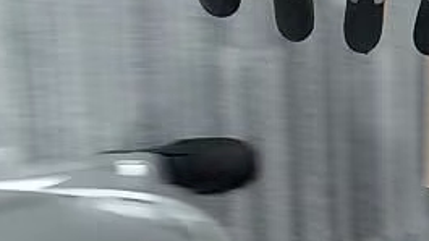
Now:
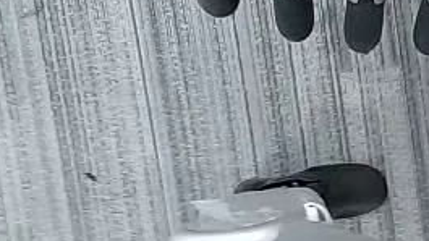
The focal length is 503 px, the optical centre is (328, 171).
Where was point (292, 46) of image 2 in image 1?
[171, 17]
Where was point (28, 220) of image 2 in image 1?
out of view
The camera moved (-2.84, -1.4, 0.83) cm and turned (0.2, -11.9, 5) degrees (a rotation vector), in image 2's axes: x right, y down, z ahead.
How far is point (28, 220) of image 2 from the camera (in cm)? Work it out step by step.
Match in image 1: out of view, so can't triangulate
Depth by eye ≈ 59.9 cm
